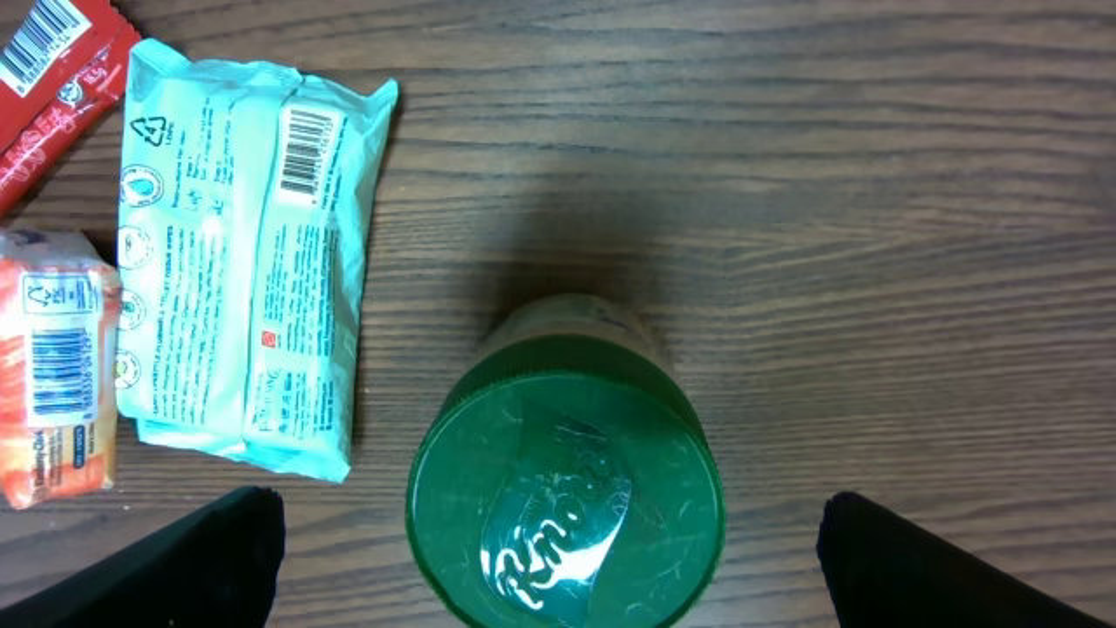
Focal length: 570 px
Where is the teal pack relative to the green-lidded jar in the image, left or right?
Left.

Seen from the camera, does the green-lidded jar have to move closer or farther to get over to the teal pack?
Farther.

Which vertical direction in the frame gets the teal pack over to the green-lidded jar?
Down.

